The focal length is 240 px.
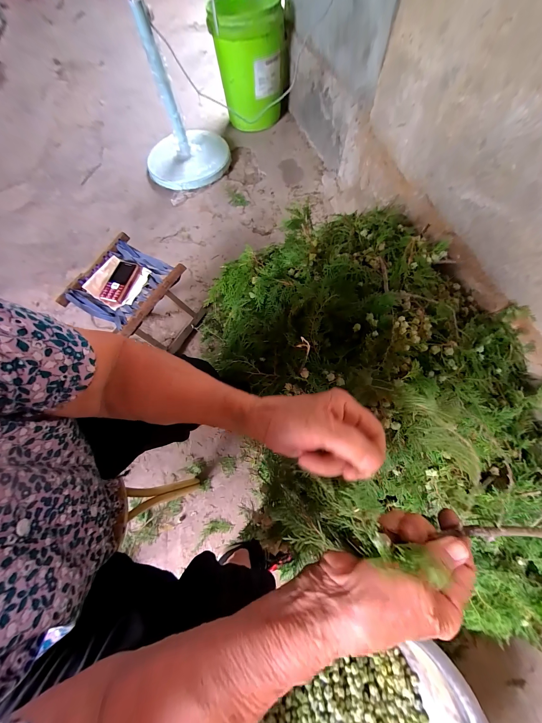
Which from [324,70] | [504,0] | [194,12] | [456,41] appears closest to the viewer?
[504,0]

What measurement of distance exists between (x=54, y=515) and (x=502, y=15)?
1025 mm

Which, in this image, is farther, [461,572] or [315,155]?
[315,155]

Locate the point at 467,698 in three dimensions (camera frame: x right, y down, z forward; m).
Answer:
(0.326, 0.557, 0.400)

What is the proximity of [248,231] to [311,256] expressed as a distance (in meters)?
0.59

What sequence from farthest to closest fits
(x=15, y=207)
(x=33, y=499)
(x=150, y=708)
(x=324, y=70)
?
(x=15, y=207)
(x=324, y=70)
(x=33, y=499)
(x=150, y=708)

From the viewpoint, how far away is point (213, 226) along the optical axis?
38.90 inches

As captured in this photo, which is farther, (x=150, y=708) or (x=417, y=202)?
(x=417, y=202)

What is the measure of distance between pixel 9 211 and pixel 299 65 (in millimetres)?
1328

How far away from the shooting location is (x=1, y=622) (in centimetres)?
17.0

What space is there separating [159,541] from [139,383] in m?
0.58

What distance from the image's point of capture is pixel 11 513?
0.658ft

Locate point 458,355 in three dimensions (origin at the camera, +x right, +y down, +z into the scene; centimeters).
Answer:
(32.2, -1.0, 41.5)

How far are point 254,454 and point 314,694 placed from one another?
46.3 cm

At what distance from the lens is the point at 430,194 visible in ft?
2.16

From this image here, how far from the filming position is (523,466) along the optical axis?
38.4 cm

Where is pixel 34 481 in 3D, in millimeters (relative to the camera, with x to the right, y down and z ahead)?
(-214, 109, 219)

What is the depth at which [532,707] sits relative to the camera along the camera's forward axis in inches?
19.11

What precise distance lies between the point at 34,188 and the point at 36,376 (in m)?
1.37

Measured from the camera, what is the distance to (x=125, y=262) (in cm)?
64.5

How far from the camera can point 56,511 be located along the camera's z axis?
23.9cm

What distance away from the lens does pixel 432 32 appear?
0.59 metres

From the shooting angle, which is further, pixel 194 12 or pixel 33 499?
pixel 194 12
